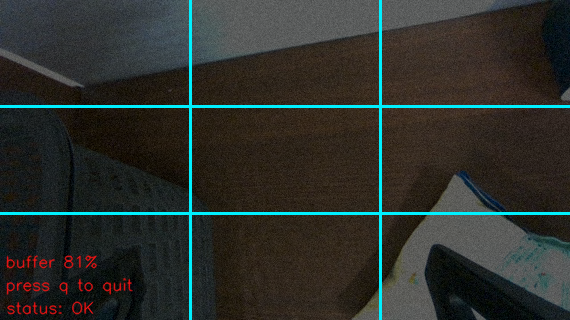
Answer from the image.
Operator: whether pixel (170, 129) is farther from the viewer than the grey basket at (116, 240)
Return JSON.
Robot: {"estimate": true}
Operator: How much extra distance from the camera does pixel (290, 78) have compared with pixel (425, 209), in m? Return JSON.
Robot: {"estimate_m": 0.088}
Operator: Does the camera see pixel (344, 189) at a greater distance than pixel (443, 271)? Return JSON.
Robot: {"estimate": true}
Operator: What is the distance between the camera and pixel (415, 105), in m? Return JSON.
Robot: {"estimate_m": 0.407}
